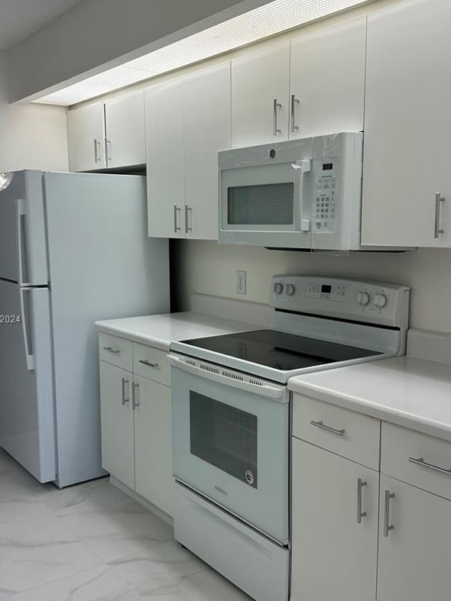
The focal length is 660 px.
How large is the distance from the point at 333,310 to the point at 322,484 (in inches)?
34.0

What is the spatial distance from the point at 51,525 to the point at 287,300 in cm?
154

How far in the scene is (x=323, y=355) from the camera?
2.48m

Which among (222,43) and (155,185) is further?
(155,185)

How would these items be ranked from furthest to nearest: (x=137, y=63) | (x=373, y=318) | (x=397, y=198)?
1. (x=137, y=63)
2. (x=373, y=318)
3. (x=397, y=198)

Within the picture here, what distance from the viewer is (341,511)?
2019 mm

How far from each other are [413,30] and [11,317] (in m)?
2.49

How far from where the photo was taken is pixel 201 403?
103 inches

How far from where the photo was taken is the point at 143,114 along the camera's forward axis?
3490 millimetres

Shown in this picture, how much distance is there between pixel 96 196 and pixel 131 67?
2.19 feet

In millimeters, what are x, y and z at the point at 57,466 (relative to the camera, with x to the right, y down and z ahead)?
(-897, 887, 3476)

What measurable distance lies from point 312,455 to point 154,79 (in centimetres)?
222

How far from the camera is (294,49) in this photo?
252cm

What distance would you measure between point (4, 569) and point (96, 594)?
0.45m

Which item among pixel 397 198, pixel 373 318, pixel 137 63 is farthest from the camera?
pixel 137 63

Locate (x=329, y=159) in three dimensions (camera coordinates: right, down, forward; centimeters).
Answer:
(37, -49, 231)

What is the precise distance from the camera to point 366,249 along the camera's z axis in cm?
236

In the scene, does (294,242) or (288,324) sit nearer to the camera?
(294,242)

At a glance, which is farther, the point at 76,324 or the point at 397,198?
the point at 76,324

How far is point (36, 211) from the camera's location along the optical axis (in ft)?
10.7

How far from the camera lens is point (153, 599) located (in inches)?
96.9

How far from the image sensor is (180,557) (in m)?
2.77

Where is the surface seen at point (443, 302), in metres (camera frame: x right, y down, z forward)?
(0.79, 0.01, 2.37)
